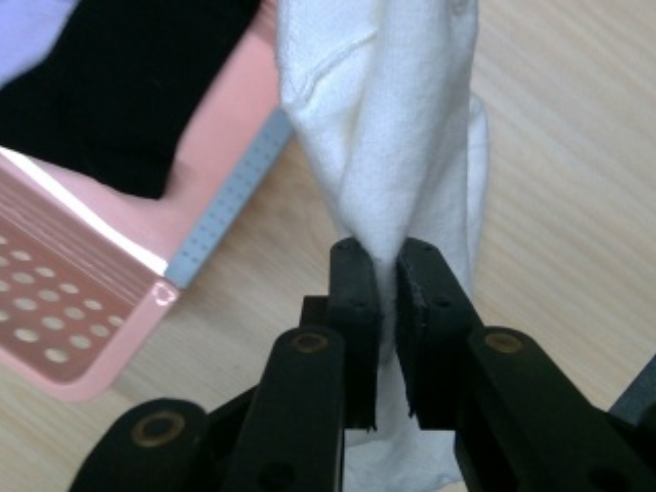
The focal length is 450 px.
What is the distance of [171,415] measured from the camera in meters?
0.058

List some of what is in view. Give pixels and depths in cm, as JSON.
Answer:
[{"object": "white cloth", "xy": [390, 132], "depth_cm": 9.0}, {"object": "basket", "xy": [31, 298], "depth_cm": 21.1}]

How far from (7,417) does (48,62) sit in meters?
0.207

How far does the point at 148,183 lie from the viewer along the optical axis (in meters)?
0.241

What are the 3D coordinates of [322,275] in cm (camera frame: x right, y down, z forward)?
(-0.3, 1.7, 25.3)

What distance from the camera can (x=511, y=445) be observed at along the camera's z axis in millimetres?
54

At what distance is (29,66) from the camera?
22.9cm

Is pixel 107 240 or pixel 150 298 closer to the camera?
pixel 150 298

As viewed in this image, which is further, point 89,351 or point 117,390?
point 117,390

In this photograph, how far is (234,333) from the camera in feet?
0.849

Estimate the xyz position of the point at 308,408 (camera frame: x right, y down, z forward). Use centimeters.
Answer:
(-0.2, 2.1, 5.7)

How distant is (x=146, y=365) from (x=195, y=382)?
0.100 ft

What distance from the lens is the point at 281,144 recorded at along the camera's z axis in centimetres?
16.5

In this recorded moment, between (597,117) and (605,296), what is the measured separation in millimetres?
100

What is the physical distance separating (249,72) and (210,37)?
2.6 centimetres

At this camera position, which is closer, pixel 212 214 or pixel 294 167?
pixel 212 214

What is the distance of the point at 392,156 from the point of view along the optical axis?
0.091m

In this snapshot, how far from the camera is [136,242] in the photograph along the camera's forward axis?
0.832 feet
